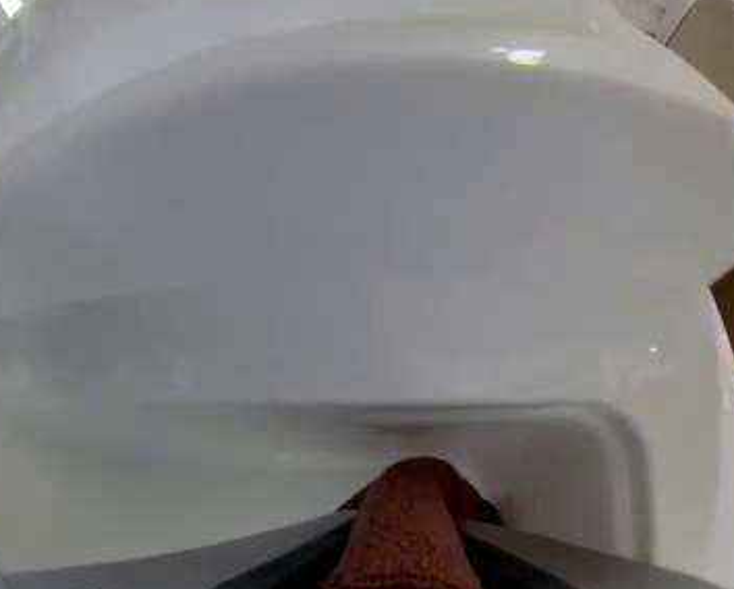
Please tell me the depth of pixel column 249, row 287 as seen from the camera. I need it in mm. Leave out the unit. 153
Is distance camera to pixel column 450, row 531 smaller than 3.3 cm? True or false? False
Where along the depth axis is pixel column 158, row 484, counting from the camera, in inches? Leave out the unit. 6
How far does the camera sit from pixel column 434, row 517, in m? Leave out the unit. 0.07
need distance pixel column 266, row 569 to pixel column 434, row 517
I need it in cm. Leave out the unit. 5
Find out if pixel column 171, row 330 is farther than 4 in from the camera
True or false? True
